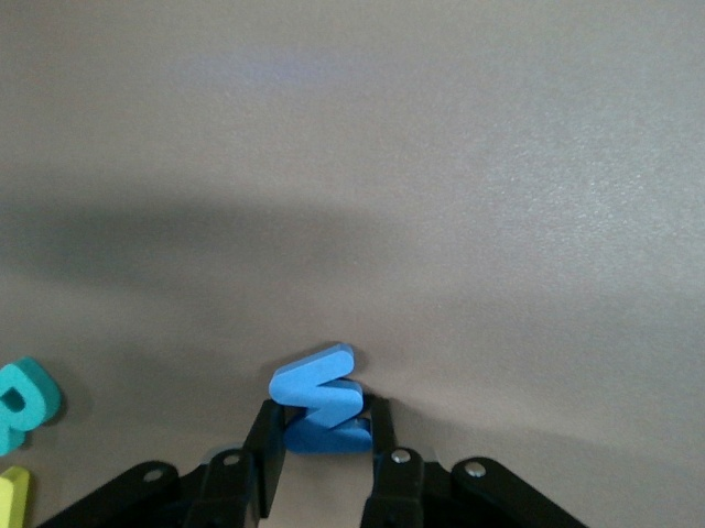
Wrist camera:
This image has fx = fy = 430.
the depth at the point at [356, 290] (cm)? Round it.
15 centimeters or so.
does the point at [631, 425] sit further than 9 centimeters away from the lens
Yes.
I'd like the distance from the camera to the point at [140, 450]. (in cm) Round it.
Estimated at 17 centimeters.
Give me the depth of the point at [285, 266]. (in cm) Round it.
I'd estimate 16 centimeters.
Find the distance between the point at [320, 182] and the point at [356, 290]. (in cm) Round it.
About 4 centimeters.
